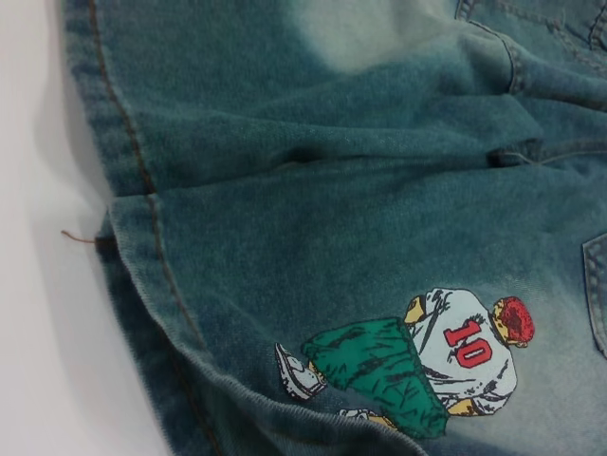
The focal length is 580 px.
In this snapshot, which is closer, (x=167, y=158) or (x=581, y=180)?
(x=167, y=158)

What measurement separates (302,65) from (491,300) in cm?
15.2

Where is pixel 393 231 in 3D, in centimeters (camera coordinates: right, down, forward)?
(4.4, 0.0, 26.7)

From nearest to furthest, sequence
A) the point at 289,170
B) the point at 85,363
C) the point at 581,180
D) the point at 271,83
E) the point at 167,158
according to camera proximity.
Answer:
the point at 85,363, the point at 167,158, the point at 289,170, the point at 271,83, the point at 581,180

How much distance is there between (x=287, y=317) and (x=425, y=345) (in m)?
0.067

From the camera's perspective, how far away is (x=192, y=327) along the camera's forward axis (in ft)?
0.657

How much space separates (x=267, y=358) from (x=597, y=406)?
0.181 metres

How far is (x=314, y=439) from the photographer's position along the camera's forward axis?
18.3 cm

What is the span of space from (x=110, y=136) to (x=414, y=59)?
169 millimetres

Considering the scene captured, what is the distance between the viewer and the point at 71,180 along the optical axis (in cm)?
21.4

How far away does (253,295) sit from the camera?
0.731ft

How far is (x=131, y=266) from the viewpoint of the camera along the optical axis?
200 mm

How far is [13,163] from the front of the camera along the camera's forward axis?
207 mm

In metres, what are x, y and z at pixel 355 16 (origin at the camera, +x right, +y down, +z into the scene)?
(0.033, -0.125, 0.337)

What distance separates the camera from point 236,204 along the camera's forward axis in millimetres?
230

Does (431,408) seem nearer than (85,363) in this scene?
No

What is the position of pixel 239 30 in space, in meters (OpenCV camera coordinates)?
(-0.029, -0.100, 0.289)

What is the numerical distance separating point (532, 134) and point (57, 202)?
246mm

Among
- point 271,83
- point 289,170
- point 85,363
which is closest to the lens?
point 85,363

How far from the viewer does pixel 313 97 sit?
0.269 metres

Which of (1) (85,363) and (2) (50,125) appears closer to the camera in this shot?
(1) (85,363)

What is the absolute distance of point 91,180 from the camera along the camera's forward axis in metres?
0.218
